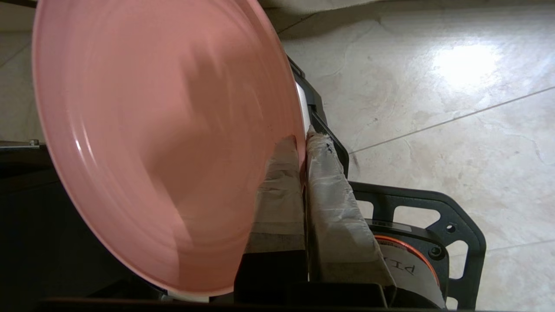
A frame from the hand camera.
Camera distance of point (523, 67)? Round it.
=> 0.52 m
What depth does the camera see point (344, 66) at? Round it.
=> 0.62 m
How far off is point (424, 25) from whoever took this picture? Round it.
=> 0.55 m
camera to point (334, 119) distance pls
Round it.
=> 0.66 m
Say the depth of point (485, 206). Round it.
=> 0.61 m
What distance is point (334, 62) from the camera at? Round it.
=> 0.62 m
